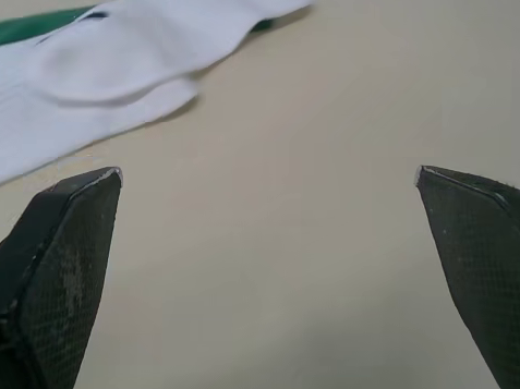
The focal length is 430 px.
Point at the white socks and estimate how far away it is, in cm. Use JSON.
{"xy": [101, 74], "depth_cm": 23.3}
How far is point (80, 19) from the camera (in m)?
0.247
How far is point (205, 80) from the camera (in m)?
0.281
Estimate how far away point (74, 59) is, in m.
0.232
